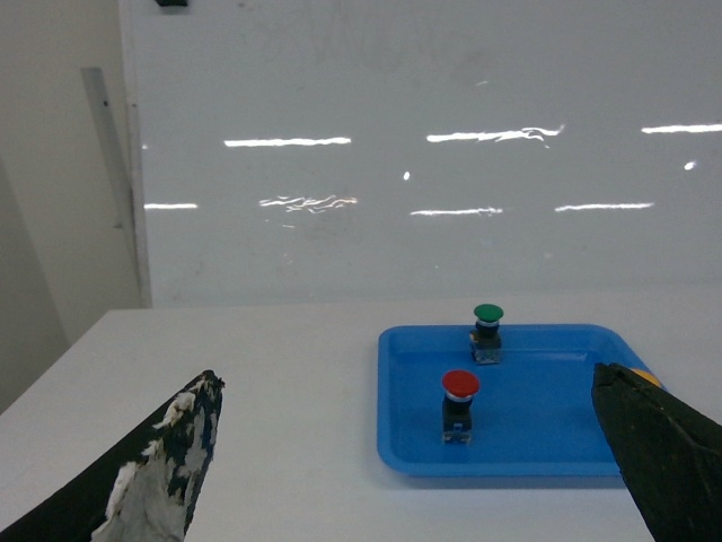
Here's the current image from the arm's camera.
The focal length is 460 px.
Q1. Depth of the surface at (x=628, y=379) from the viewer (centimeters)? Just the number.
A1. 9

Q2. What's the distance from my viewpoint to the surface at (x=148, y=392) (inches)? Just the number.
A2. 23

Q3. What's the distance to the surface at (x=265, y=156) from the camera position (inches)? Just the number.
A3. 31

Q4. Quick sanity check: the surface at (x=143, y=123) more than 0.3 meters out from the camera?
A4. yes

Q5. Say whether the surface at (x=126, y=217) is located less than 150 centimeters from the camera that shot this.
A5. yes

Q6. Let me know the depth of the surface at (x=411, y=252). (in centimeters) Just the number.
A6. 81

